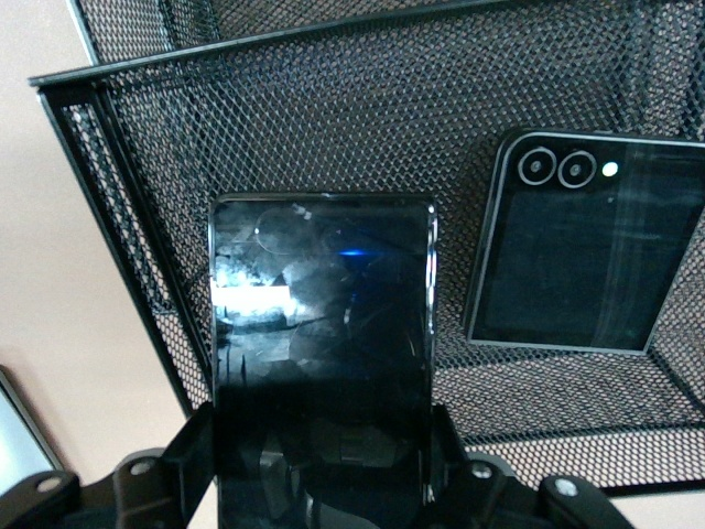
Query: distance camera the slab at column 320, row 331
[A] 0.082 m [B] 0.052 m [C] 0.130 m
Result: [C]
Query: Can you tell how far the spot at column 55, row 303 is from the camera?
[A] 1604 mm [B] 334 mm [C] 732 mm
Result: [B]
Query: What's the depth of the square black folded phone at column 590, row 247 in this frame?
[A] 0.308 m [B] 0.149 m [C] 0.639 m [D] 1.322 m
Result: [B]
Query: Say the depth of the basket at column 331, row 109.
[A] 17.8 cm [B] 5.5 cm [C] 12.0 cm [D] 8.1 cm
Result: [A]
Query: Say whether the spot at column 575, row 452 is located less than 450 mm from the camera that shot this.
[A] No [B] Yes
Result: [B]
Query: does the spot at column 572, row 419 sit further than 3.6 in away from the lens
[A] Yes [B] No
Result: [A]
